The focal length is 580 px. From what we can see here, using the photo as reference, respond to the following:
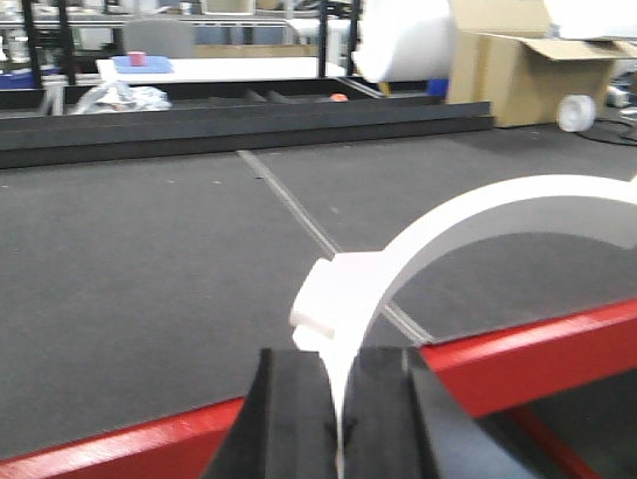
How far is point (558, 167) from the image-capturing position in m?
1.30

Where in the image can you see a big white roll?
(433, 26)

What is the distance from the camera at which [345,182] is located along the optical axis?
3.866 ft

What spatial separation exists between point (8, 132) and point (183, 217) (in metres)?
0.43

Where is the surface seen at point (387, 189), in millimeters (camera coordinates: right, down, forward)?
(137, -98, 1137)

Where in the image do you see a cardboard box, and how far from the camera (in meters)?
[525,70], 1.592 meters

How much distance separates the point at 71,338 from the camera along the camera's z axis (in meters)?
0.69

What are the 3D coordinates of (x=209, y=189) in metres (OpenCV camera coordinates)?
(-0.211, -0.096, 1.127)

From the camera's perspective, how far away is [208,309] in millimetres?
746

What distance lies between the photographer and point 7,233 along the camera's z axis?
3.087 feet

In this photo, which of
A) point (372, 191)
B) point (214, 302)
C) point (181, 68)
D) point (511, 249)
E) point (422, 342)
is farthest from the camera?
point (181, 68)

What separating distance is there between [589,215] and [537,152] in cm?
131.8

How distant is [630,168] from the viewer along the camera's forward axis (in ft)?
4.25

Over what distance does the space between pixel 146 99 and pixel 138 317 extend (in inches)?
53.04

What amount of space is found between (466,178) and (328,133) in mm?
392

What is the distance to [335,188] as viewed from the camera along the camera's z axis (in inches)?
45.04

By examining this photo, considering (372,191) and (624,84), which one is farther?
(624,84)

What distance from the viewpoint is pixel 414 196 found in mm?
1108

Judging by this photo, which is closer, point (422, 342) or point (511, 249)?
point (422, 342)
